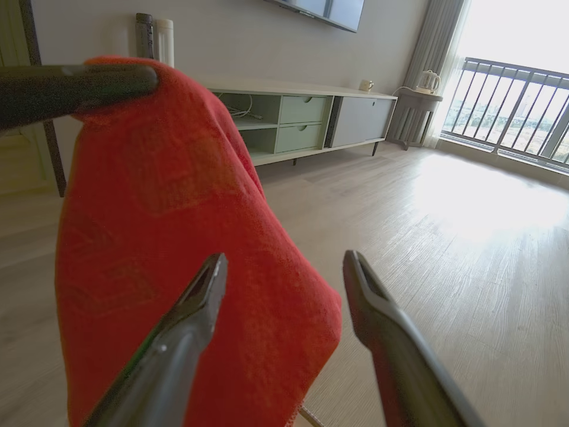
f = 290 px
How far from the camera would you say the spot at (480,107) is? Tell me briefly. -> From where the picture was taken, the spot at (480,107) is about 3.210 meters away.
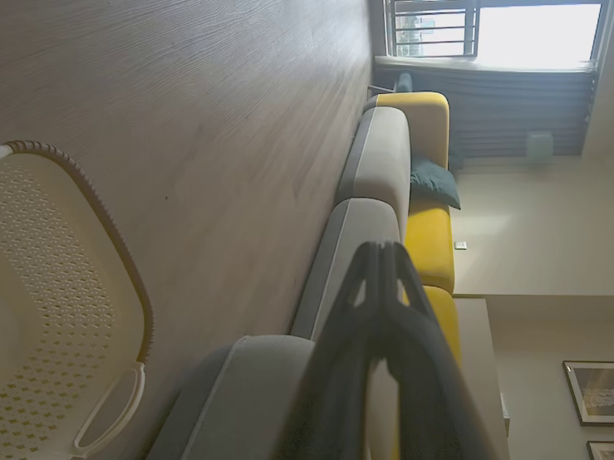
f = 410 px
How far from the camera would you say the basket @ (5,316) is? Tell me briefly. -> From where the picture was taken, the basket @ (5,316) is about 0.541 meters away.
